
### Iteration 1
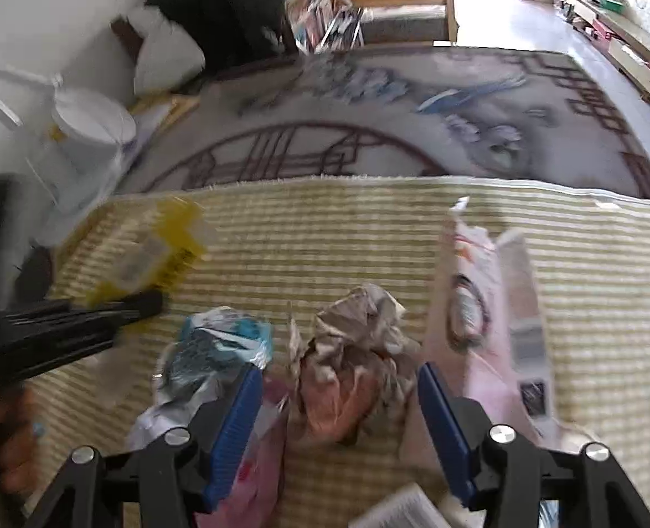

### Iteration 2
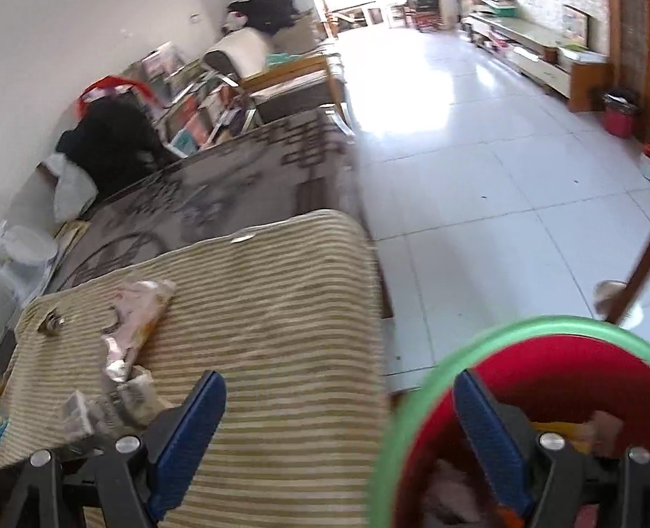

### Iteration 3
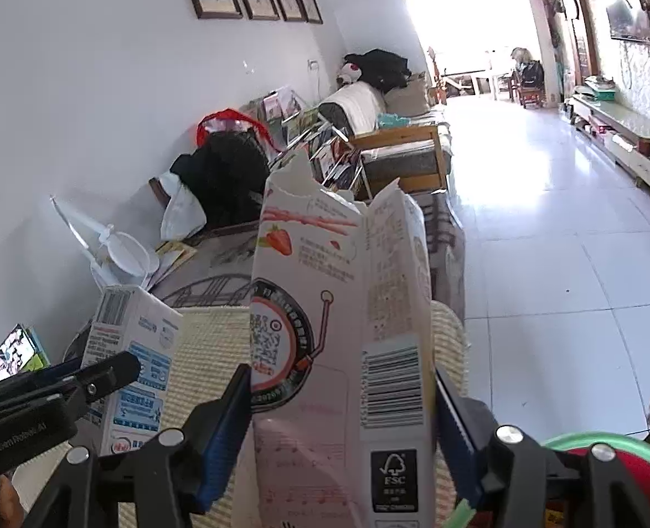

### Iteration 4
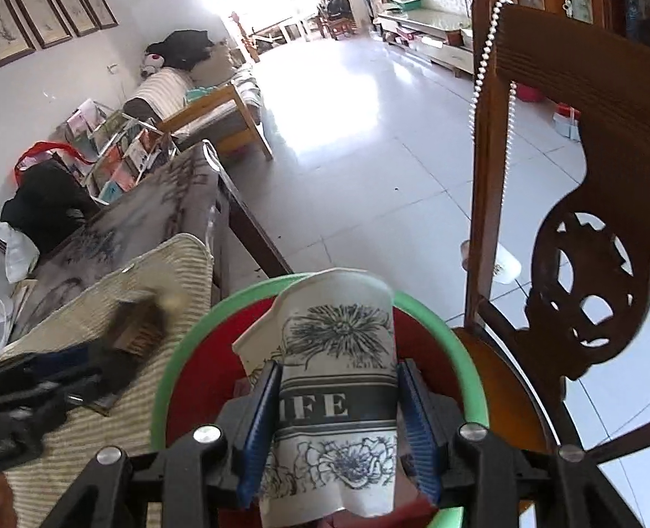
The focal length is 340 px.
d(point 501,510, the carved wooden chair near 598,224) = 30.3 cm
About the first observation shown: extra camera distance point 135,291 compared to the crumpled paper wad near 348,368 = 3.9 cm
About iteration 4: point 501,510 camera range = 4.6 cm
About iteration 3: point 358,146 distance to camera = 205.9 cm
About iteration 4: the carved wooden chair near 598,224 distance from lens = 23.8 cm
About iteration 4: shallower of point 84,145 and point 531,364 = point 531,364
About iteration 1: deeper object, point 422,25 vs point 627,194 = point 422,25
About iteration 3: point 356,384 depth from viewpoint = 10.2 cm
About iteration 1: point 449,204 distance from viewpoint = 26.5 cm
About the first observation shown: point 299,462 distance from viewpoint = 18.3 cm
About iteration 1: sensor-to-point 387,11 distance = 148.0 cm
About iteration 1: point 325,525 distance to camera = 15.8 cm
